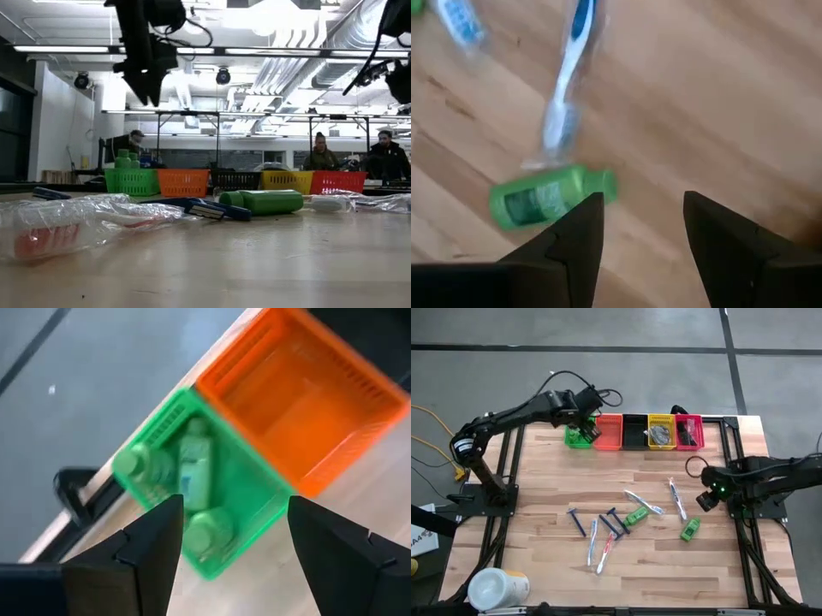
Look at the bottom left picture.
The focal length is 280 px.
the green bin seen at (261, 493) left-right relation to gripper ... right
